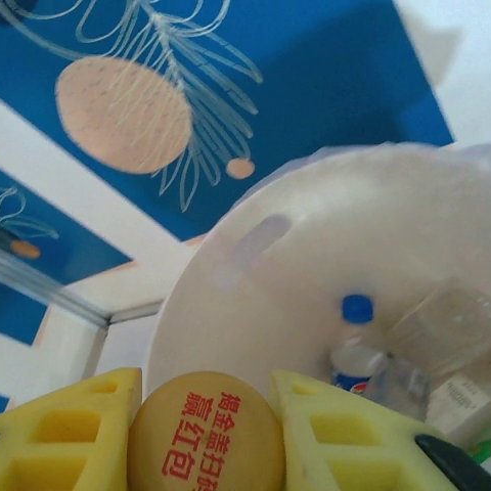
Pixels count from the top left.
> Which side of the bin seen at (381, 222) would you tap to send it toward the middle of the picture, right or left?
right
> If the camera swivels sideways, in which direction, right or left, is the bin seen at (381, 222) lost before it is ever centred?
left
